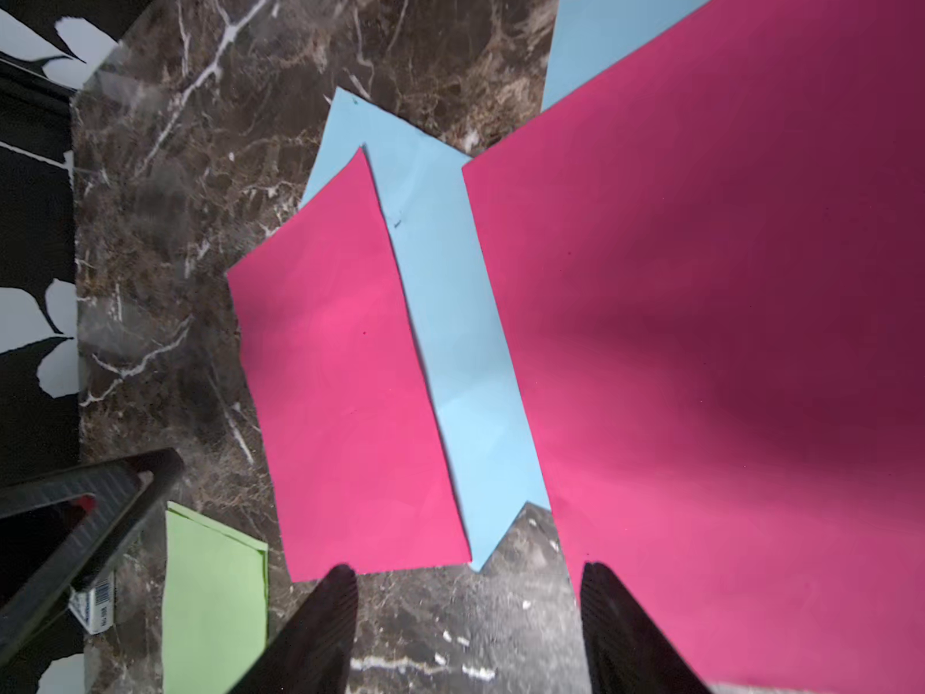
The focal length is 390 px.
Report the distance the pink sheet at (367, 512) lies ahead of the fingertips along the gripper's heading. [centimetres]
9.5 centimetres.
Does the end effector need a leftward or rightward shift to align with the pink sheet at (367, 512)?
Left.
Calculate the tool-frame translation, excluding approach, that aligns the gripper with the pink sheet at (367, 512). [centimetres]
5.5 centimetres left and 8.2 centimetres down.
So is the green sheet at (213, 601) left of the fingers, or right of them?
Left.
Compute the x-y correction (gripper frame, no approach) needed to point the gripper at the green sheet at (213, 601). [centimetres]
19.6 centimetres left and 20.5 centimetres down.
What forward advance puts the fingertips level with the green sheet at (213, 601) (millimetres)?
127 millimetres.
